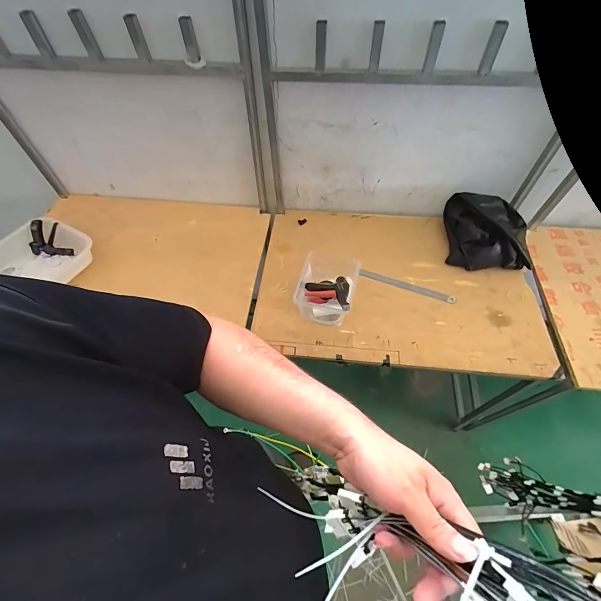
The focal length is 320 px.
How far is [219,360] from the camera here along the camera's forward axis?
36.2cm

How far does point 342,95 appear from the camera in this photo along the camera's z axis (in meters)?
0.897

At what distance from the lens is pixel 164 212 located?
119.1 cm

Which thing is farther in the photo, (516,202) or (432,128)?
(516,202)

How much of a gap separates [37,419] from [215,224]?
1.035 meters

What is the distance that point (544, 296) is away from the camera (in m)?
1.004

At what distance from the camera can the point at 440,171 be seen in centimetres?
108.8

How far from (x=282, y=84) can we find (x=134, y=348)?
35.59 inches

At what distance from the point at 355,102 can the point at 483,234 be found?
0.556 metres

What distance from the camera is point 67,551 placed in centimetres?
15.7

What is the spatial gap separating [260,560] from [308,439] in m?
0.114

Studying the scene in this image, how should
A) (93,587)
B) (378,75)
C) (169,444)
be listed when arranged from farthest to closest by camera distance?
1. (378,75)
2. (169,444)
3. (93,587)

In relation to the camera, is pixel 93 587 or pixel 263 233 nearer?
pixel 93 587

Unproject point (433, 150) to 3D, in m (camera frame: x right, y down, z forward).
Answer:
(0.430, -0.487, 1.027)

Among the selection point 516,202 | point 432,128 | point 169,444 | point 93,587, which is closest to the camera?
point 93,587

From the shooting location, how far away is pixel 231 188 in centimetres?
130.0

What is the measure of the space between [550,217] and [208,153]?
4.001 feet

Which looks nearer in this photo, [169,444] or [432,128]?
[169,444]

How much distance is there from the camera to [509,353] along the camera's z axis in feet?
2.950

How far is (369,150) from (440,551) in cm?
106.3

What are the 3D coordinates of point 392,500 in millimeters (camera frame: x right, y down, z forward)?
(77, 167, 265)

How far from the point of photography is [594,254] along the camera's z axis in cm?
109.8

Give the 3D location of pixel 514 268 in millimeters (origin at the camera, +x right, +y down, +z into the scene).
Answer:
(710, -105, 1052)
